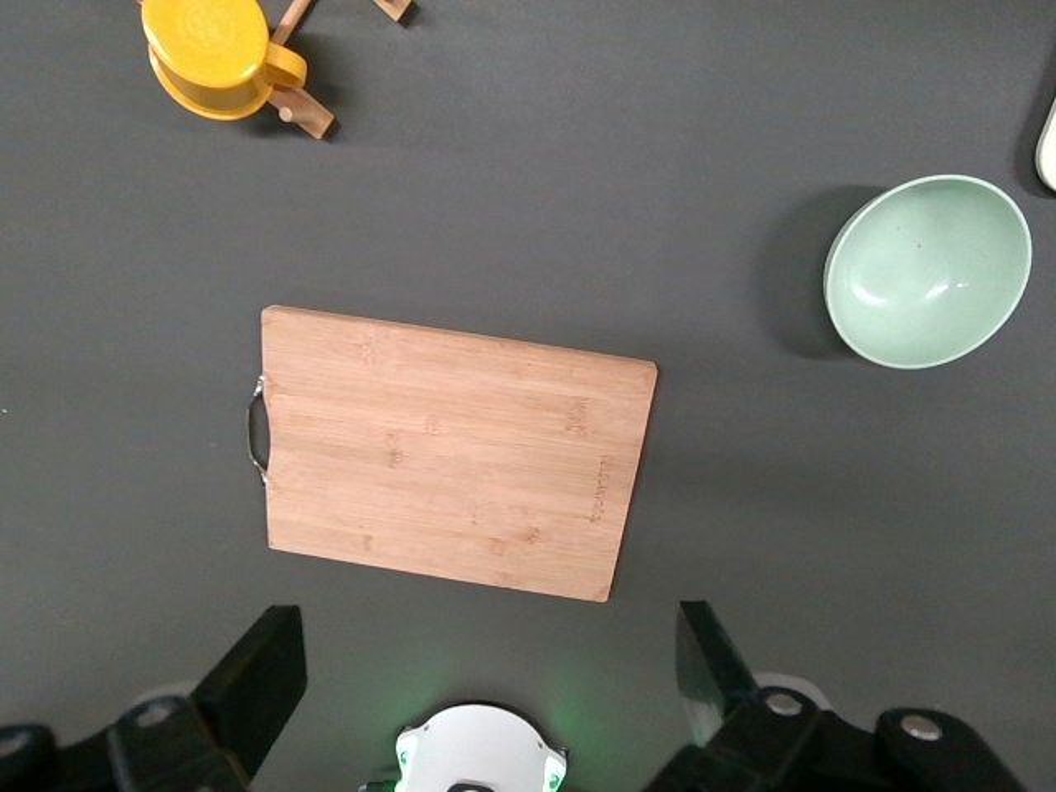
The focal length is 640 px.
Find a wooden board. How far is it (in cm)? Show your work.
Position in the image: (438, 452)
Opposite edges: (270, 427), (632, 483)
Size in the image = √((632 − 270)² + (483 − 427)²) = 366 px
Actual size ≈ 32.3 cm
Depth = focal length × actual size / size in the image = 640 × 32.3 / 366 = 56.5 cm
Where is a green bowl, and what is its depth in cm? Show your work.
Position in the image: (929, 264)
Opposite edges: (889, 192), (968, 350)
Size in the image = √((968 − 889)² + (350 − 192)²) = 177 px
Actual size ≈ 12.7 cm
Depth = focal length × actual size / size in the image = 640 × 12.7 / 177 = 45.9 cm
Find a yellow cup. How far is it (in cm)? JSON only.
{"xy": [215, 58], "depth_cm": 37.8}
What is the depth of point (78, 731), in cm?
73.6
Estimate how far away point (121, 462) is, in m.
0.602
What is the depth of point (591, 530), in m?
0.578
